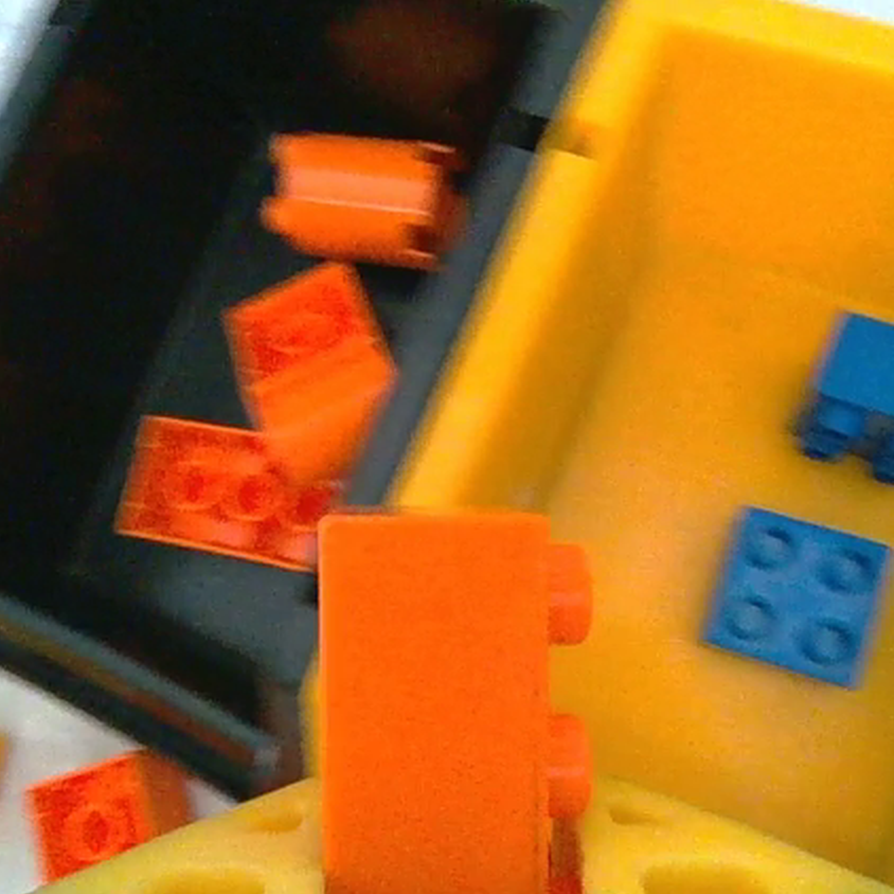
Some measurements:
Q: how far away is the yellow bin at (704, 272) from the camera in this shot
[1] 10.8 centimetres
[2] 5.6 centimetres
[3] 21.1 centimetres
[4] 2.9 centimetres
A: 3
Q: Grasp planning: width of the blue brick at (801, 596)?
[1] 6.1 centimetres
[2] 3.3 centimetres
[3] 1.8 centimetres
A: 2
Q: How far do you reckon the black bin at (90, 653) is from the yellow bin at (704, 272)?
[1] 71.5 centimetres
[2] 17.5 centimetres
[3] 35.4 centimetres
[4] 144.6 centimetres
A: 2
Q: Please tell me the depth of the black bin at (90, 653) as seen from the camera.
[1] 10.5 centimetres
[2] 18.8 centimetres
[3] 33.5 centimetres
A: 2
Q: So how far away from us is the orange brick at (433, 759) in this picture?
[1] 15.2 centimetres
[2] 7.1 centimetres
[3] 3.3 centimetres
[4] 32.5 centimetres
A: 2
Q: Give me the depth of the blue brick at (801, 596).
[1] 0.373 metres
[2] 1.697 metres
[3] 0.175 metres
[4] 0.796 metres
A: 3
